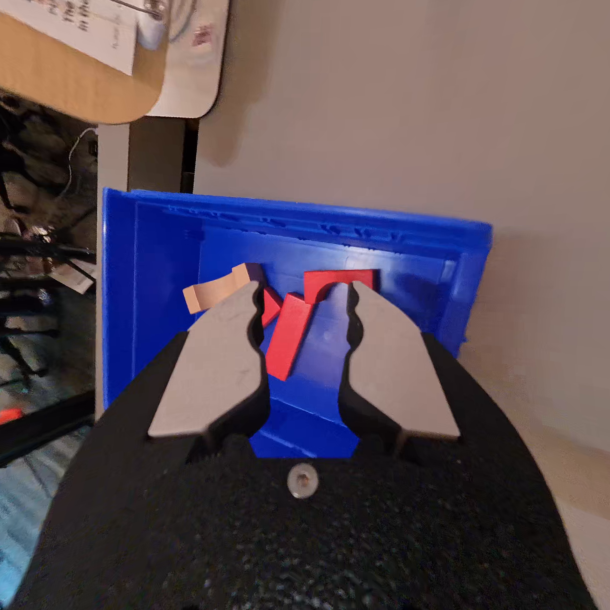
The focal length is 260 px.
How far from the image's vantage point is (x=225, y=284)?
293 mm

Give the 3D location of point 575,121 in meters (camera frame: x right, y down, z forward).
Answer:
(0.187, -0.126, 0.176)

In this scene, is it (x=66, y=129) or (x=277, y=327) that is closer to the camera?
(x=277, y=327)

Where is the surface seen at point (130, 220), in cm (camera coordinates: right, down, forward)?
(-16.0, -7.7, 23.4)

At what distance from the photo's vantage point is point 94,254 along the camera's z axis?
141.6 cm

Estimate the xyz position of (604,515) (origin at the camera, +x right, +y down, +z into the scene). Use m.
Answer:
(0.232, 0.163, 0.198)

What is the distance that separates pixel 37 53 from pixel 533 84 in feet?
1.071

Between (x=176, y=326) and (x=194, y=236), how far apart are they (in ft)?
0.357

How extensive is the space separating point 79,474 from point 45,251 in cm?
160.0

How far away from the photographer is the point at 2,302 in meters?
1.573

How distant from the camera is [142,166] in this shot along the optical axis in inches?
13.04

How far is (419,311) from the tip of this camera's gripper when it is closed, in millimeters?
134

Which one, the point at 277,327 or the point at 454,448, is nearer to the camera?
the point at 454,448

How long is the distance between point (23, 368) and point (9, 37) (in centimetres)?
262.0

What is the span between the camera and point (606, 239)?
0.178 meters

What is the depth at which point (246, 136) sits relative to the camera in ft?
0.893

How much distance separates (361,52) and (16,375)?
3187mm

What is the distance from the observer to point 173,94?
0.294 m

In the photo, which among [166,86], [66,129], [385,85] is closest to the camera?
[385,85]

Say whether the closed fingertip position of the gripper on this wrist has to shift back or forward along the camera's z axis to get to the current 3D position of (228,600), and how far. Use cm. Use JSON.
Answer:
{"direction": "back", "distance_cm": 10.7}

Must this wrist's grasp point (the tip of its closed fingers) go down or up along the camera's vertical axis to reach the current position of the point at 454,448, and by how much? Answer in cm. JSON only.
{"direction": "down", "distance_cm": 4.3}

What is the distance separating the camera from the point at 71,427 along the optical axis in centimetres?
52.8

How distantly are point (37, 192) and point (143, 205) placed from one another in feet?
7.170

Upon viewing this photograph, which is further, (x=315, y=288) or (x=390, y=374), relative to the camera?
(x=315, y=288)

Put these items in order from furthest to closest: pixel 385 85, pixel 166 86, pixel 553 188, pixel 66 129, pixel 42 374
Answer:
pixel 42 374
pixel 66 129
pixel 166 86
pixel 385 85
pixel 553 188

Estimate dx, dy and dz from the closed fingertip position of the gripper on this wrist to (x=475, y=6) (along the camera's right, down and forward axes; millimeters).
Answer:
(126, -209, 46)

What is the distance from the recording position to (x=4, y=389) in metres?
2.273
